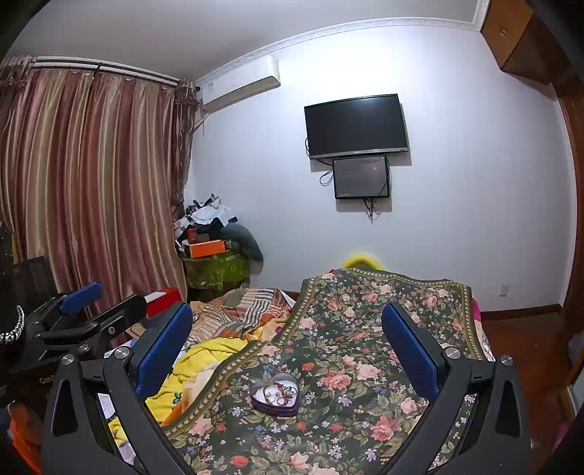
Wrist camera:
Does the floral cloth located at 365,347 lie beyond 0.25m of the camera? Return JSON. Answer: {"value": true}
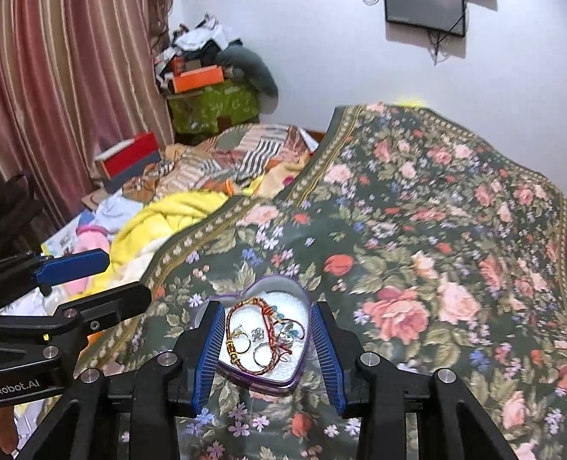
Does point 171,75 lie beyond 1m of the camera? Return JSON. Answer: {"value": true}
